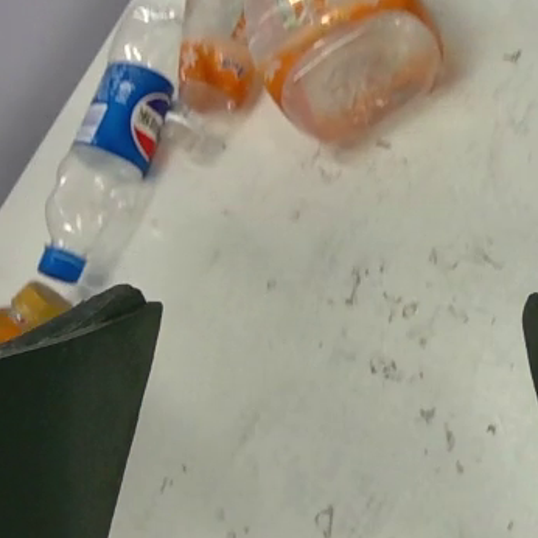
Would the blue-capped bottle located at [98, 198] need to be nudged right or left to be horizontally centred in the image? -> Right
With the gripper camera view in mind, would the blue-capped bottle located at [98, 198] be wider than 3 in? -> No
